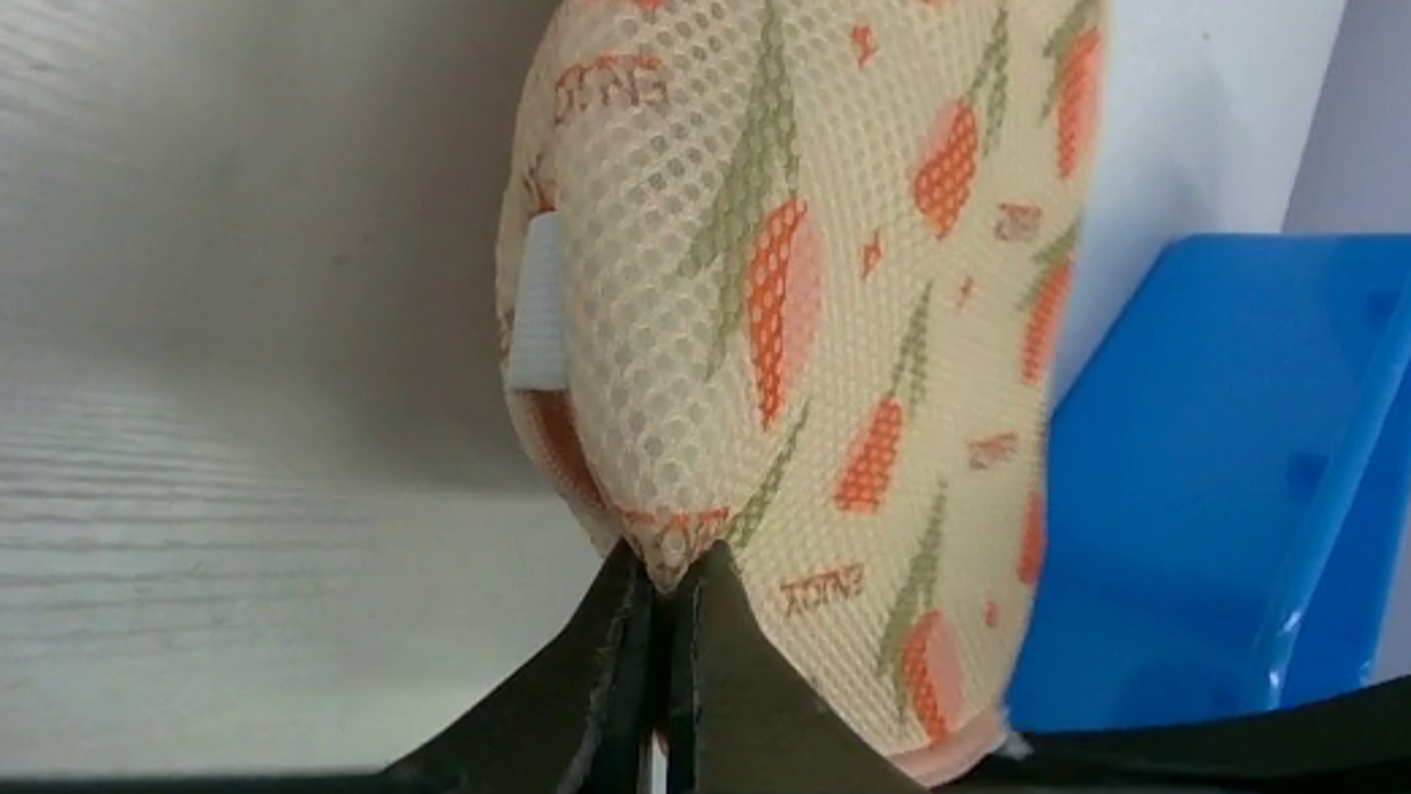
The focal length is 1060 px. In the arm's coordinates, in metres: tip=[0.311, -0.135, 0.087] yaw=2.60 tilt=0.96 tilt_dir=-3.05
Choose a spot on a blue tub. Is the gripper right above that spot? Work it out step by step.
Blue tub: pixel (1247, 445)
Going straight down, the gripper lands at: (373, 408)
Error right in the picture ≈ 0.320 m
Error up in the picture ≈ -0.088 m
Picture right, in the arm's axes = (cos(yaw), sin(yaw)) = (cos(2.60), sin(2.60)) = (-0.857, 0.516)
Picture up, in the arm's axes = (-sin(yaw), cos(yaw)) = (-0.516, -0.857)
Move = error right · picture right + error up · picture up = 0.320 · (-0.857, 0.516) + (-0.088) · (-0.516, -0.857) = (-0.229, 0.241) m
New position = tip + move = (0.311, -0.135) + (-0.229, 0.241) = (0.082, 0.106) m
Distance to move = √((-0.229)² + 0.241²) = 0.332 m
Lined up (within 0.02 m)? 0.332 ≥ 0.02, so no
